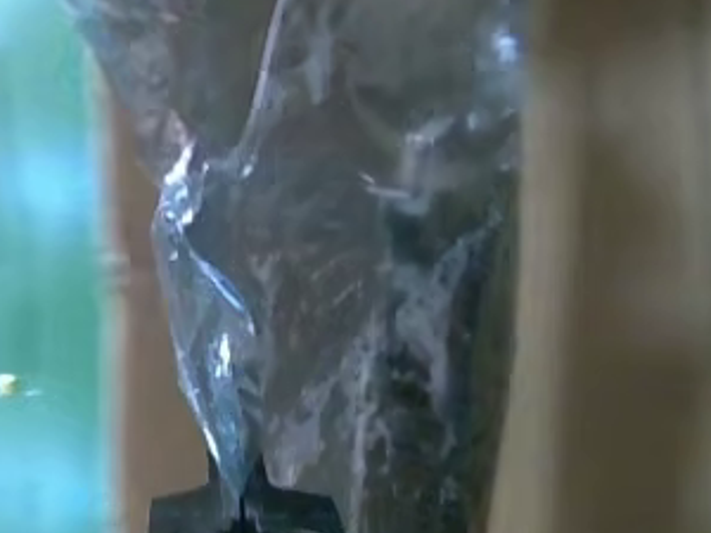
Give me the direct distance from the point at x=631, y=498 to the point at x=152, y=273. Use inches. approximately 7.3 inches
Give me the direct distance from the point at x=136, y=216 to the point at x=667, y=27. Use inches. approximately 7.6 inches
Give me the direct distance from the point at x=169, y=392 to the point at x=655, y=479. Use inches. approximately 6.7 inches
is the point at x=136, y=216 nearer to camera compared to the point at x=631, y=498 yep
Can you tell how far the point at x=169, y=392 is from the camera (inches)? approximately 12.5 inches
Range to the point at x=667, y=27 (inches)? approximately 13.0 inches
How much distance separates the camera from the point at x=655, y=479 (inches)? approximately 13.9 inches
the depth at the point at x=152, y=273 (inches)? approximately 12.2 inches
